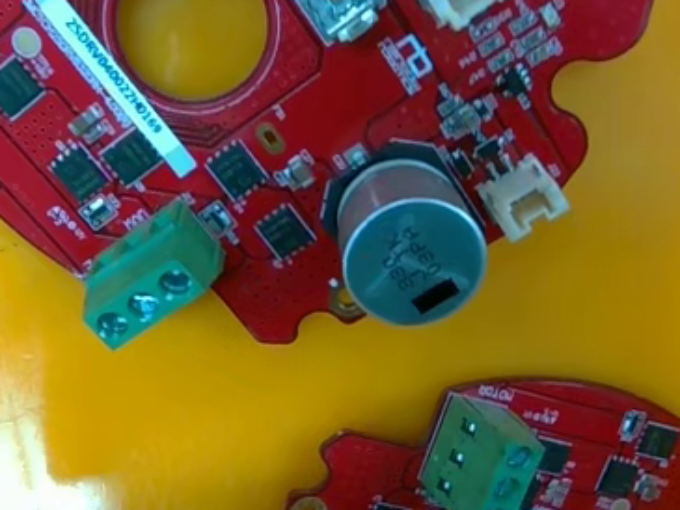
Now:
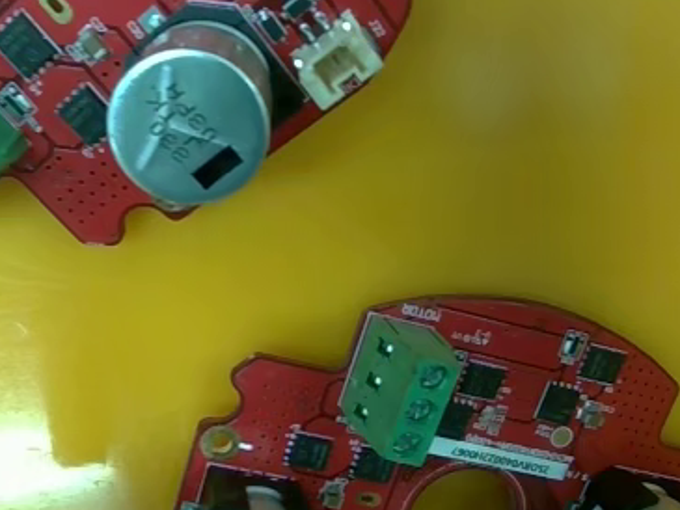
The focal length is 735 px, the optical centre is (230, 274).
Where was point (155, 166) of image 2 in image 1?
[380, 292]
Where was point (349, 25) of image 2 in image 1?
[539, 170]
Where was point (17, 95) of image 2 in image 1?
[221, 212]
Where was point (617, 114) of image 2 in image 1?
out of view
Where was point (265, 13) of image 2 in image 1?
[457, 154]
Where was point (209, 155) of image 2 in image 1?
[430, 285]
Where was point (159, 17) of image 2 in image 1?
[363, 153]
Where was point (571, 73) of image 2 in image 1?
out of view
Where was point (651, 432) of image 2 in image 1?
out of view
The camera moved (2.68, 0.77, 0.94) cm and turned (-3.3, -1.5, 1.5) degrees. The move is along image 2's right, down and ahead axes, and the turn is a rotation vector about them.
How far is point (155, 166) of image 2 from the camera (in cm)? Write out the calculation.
In image 1: (380, 292)
Lens distortion: small
With the camera's turn undone = (380, 292) rotated by (3.3, 1.5, -1.5) degrees = (400, 245)
Disparity in x = 400 - 155 = 245 px
Pixels from centre = 400 - 230 = 170 px
Depth = (focal length × move right - pixels from centre × move ahead) / disparity = (735 × 2.68 - 170 × 0.94) / 245 = (1969.8 - 159.8) / 245 = 1810 / 245 = 7.4 cm
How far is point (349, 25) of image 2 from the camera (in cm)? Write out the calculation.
In image 1: (539, 170)
Lens distortion: small
With the camera's turn undone = (539, 170) rotated by (3.3, 1.5, -1.5) degrees = (562, 116)
Disparity in x = 562 - 349 = 213 px
Pixels from centre = 562 - 230 = 332 px
Depth = (focal length × move right - pixels from centre × move ahead) / disparity = (735 × 2.68 - 332 × 0.94) / 213 = (1969.8 - 312.08) / 213 = 1657.72 / 213 = 7.8 cm
